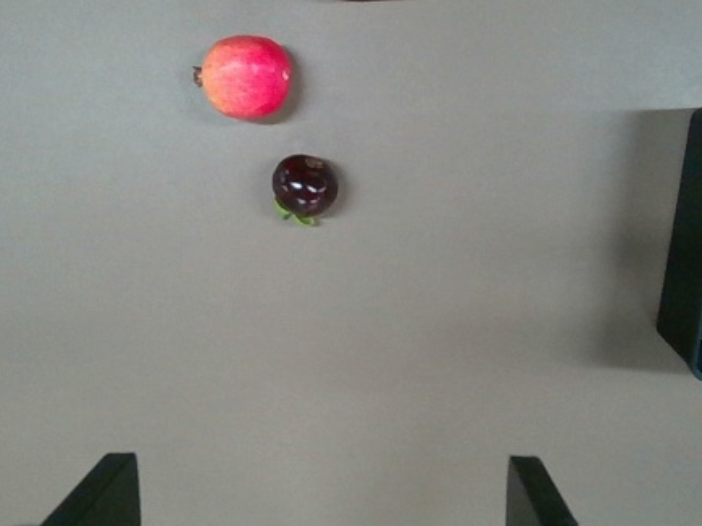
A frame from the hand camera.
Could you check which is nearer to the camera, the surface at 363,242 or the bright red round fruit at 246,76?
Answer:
the bright red round fruit at 246,76
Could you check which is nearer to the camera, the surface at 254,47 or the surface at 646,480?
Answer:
the surface at 254,47
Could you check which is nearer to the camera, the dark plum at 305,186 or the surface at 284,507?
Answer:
the dark plum at 305,186
